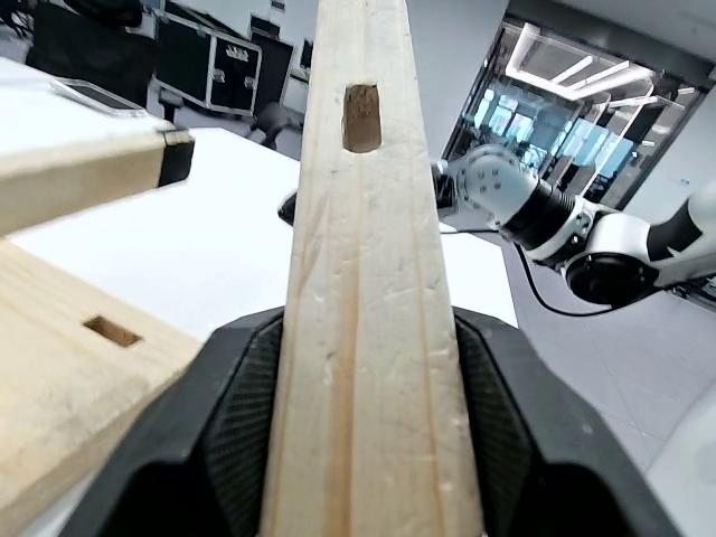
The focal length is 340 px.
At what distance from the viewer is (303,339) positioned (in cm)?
7.6

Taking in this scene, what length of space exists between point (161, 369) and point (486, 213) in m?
0.30

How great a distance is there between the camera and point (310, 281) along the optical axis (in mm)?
83

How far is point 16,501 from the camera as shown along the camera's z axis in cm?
13.1

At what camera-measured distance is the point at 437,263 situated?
8.5cm

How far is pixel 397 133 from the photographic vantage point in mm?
106

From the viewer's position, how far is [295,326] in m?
0.08

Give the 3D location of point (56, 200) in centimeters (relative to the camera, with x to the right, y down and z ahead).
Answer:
(-9.8, -2.9, 10.8)

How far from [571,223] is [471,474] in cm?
32.1

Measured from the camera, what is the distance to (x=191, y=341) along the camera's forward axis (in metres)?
0.22

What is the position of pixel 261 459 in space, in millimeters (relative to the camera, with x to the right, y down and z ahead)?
(-21, 33, 68)

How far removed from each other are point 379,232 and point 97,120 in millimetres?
763

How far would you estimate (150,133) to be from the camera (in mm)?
131

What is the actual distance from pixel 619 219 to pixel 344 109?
0.32 m

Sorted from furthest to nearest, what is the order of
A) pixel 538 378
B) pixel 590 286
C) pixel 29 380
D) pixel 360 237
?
pixel 590 286 → pixel 29 380 → pixel 360 237 → pixel 538 378

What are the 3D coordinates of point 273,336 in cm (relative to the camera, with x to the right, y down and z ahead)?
(-2.1, 1.0, 7.6)

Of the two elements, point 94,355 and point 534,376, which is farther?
point 94,355

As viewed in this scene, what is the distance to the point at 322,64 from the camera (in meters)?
0.12

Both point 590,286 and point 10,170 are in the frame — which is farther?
point 590,286

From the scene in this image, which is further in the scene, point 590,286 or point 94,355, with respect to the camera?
point 590,286

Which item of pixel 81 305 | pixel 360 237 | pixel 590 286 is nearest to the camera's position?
pixel 360 237

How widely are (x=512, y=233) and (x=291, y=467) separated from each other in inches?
12.81

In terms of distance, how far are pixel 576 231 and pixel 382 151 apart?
0.952ft
